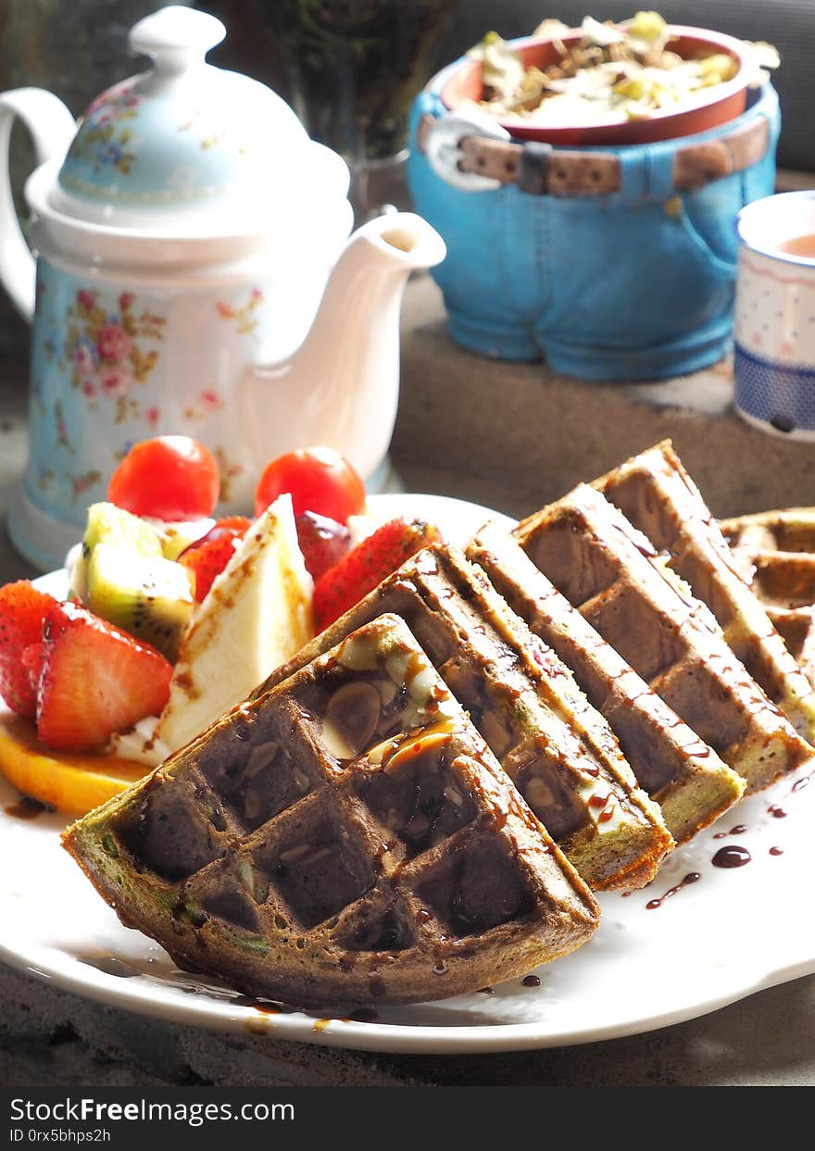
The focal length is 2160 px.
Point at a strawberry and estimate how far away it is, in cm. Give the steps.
Pixel: (94, 679)
Edges: (83, 607), (104, 744)
Span in pixels = √((104 - 83)² + (744 - 607)²) = 139 px
True span ≈ 3.2 cm
Depth = focal length × true span / span in pixels = 2160 × 3.2 / 139 = 49.7 cm
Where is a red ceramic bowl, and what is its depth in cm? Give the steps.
Pixel: (630, 131)
Edges: (441, 98), (745, 91)
Span in pixels = √((745 - 441)² + (98 - 91)²) = 304 px
True span ≈ 8.8 cm
Depth = focal length × true span / span in pixels = 2160 × 8.8 / 304 = 62.5 cm
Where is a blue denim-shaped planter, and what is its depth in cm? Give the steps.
Pixel: (595, 260)
Edges: (432, 274), (733, 254)
Span in pixels = √((733 - 432)² + (274 - 254)²) = 302 px
True span ≈ 9.0 cm
Depth = focal length × true span / span in pixels = 2160 × 9.0 / 302 = 64.4 cm
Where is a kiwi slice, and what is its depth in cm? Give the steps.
Pixel: (141, 595)
Edges: (90, 556), (185, 628)
Span in pixels = √((185 - 90)² + (628 - 556)²) = 119 px
True span ≈ 2.8 cm
Depth = focal length × true span / span in pixels = 2160 × 2.8 / 119 = 50.8 cm
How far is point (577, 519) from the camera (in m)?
0.48
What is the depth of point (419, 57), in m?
0.73
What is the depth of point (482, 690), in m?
0.44
